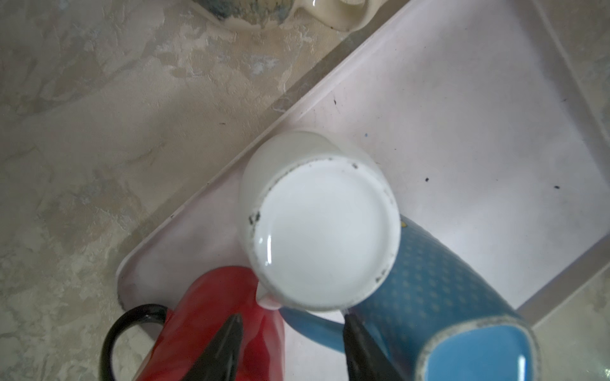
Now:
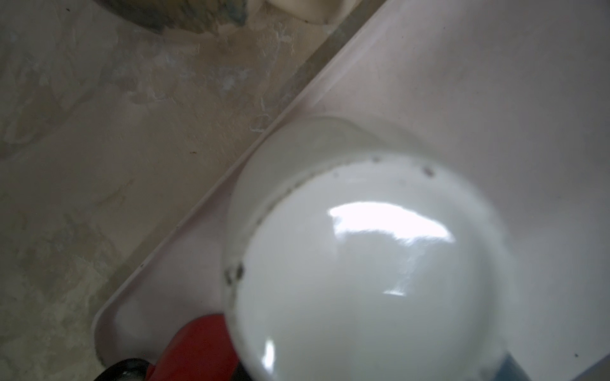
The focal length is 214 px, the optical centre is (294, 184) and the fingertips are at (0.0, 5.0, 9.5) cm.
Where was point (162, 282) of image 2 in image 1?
[183, 235]
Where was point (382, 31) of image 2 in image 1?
[381, 43]
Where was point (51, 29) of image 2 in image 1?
[102, 3]
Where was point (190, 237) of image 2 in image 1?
[214, 194]
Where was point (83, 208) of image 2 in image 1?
[114, 165]
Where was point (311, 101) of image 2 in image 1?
[325, 91]
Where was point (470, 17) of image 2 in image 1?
[443, 41]
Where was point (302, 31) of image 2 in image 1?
[320, 35]
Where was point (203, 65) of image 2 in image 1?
[237, 51]
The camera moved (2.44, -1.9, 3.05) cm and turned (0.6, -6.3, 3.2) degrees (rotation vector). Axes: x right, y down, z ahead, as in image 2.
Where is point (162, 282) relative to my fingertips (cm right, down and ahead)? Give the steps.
Match in image 1: (183, 235)
Lens distortion: small
With the camera's turn undone = (183, 235) rotated by (-0.6, 6.3, -3.2) degrees = (214, 240)
Shift in x = 214 − 162 = 52 px
Pixels from centre = 214 − 294 = -80 px
Depth = (focal length × move right − pixels from centre × move ahead) / shift = (214 × 2.44 − (-80) × 3.05) / 52 = (522.16 − (-244)) / 52 = 766.16 / 52 = 14.7 cm
Right of the camera ≈ -9.1 cm
Down from the camera ≈ 6.3 cm
From the fingertips = (right, down, depth) − fingertips = (-9.1, 6.3, 14.7) − (0.0, 5.0, 9.5) = (-9.1, 1.3, 5.2) cm
Would the fingertips close on that exact spot? no
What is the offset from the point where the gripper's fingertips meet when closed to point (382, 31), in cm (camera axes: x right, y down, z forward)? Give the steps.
Match in image 1: (381, 43)
Lens distortion: small, but non-square pixels can throw off triangulation
Depth ≈ 10.7 cm
Right of the camera ≈ 4.4 cm
Down from the camera ≈ -7.2 cm
From the fingertips = (right, down, depth) − fingertips = (4.4, -7.2, 10.7) − (0.0, 5.0, 9.5) = (4.4, -12.2, 1.2) cm
Would the fingertips close on that exact spot? no
